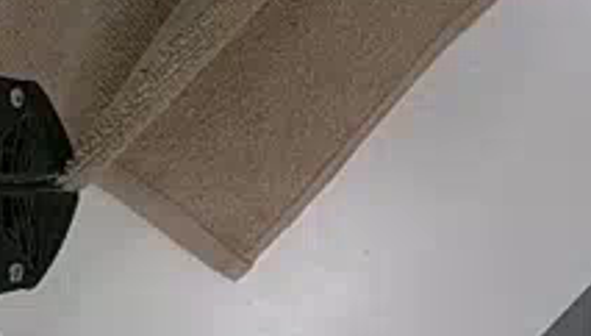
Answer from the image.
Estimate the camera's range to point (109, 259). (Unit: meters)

0.310 m

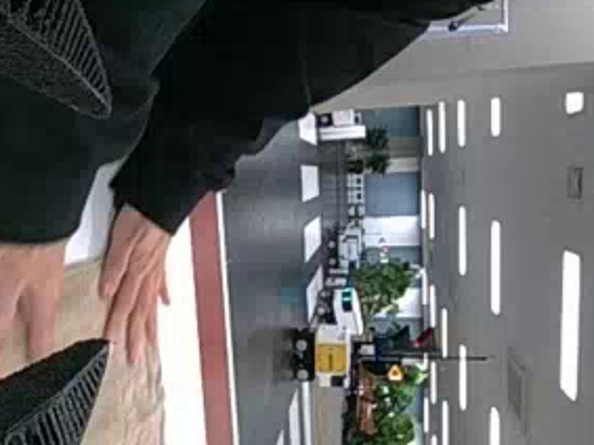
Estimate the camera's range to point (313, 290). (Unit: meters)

7.787 m

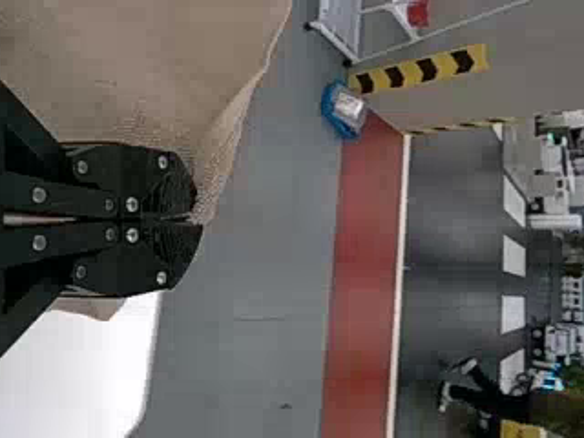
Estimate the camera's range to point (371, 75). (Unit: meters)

2.244 m

